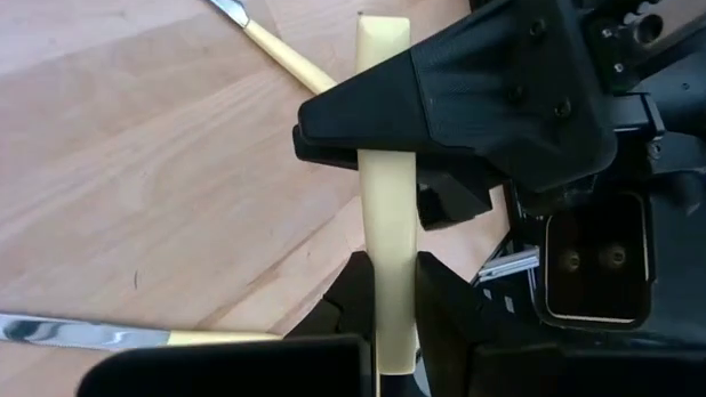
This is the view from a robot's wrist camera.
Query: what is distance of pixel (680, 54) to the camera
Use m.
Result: 0.087
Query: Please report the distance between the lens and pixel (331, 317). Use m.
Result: 0.068
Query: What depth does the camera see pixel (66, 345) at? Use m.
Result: 0.213
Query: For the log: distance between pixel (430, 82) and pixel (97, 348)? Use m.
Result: 0.246
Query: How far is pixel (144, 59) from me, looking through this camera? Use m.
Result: 0.227
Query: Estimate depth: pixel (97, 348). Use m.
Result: 0.222
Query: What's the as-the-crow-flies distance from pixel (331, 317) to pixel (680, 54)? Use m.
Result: 0.102
